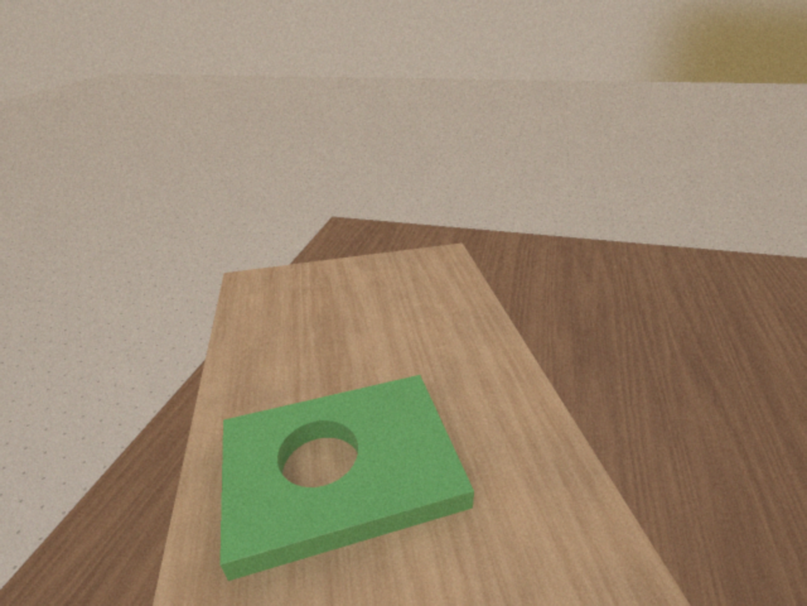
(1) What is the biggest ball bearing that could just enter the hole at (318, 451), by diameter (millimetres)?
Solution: 51 millimetres
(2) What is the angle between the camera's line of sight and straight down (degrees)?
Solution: 55°
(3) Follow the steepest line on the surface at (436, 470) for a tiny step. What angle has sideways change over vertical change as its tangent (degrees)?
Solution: 90°
